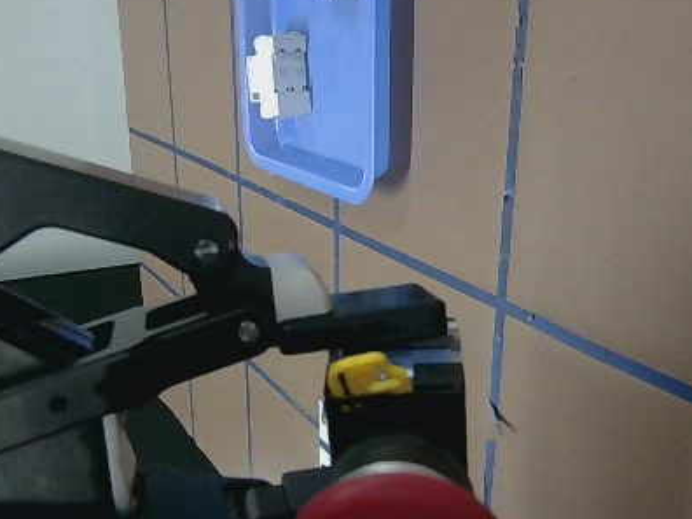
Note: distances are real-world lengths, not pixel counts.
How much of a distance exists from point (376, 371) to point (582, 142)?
375 millimetres

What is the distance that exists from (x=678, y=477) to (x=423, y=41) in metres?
0.354

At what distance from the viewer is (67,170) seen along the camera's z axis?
15.9 centimetres

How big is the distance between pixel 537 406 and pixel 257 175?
479 mm

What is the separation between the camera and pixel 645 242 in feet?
1.540

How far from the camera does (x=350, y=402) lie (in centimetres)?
16.6

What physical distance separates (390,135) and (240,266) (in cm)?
52.4

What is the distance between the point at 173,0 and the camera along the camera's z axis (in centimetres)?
108.1

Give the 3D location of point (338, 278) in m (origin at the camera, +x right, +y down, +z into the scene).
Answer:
(-0.008, 0.019, 0.802)

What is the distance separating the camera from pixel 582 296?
1.705 ft

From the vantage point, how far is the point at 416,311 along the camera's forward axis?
0.178 metres

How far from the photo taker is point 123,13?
4.233 feet

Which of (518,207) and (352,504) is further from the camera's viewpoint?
(518,207)

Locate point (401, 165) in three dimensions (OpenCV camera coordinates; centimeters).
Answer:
(4.5, -7.8, 67.5)

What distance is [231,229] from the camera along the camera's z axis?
0.551 ft

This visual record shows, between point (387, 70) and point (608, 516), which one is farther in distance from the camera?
point (387, 70)

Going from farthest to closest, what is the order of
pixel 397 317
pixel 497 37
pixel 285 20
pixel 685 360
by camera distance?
pixel 285 20 → pixel 497 37 → pixel 685 360 → pixel 397 317

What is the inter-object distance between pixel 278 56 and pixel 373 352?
2.116 feet

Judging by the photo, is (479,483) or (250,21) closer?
(479,483)

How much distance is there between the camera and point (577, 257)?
518mm

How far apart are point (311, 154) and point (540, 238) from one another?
320 millimetres

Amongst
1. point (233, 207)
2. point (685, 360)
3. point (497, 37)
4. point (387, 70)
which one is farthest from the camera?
point (233, 207)

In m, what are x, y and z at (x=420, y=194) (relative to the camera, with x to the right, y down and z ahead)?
(0.060, -0.052, 0.657)
